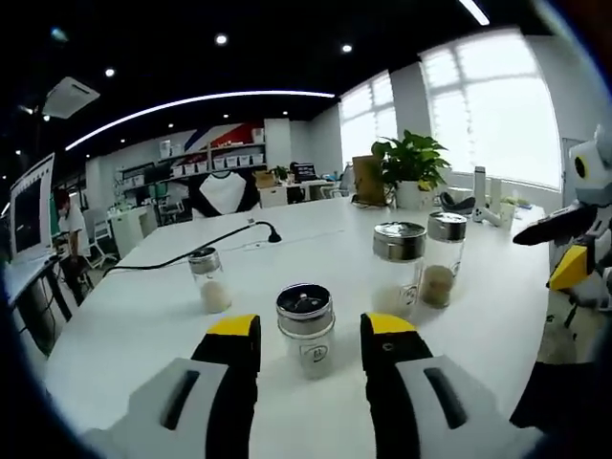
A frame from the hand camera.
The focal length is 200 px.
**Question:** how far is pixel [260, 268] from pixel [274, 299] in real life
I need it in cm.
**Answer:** 12.1 cm

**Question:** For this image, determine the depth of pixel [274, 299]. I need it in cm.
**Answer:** 28.4 cm

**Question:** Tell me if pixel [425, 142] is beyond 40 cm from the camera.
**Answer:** yes

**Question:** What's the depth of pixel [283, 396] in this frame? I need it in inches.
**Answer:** 5.1 in

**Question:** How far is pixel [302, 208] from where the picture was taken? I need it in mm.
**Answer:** 1001 mm

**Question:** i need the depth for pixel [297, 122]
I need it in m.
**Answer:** 5.219 m

